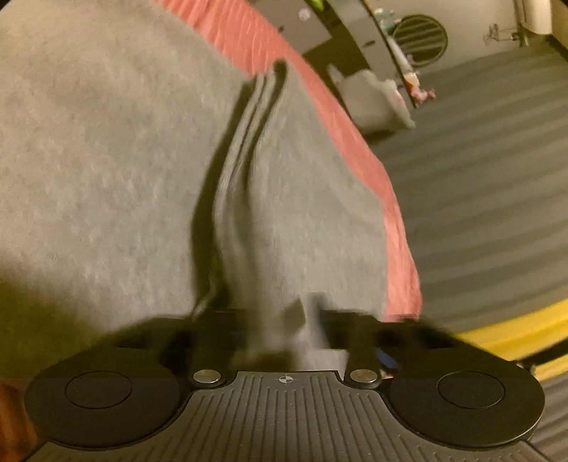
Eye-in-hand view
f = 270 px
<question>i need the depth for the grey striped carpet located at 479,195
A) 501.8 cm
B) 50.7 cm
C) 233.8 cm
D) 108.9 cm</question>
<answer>D) 108.9 cm</answer>
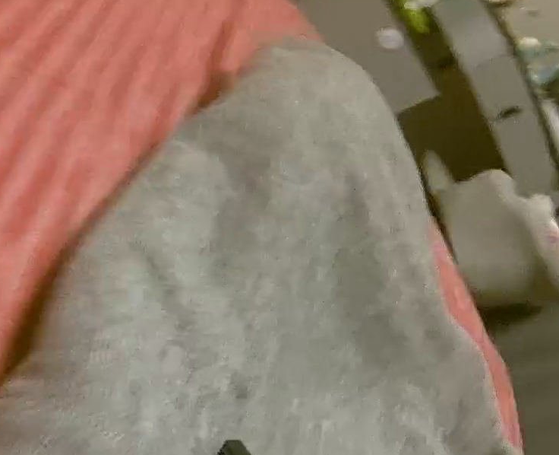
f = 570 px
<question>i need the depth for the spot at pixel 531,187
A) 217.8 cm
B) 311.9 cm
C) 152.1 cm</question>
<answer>C) 152.1 cm</answer>
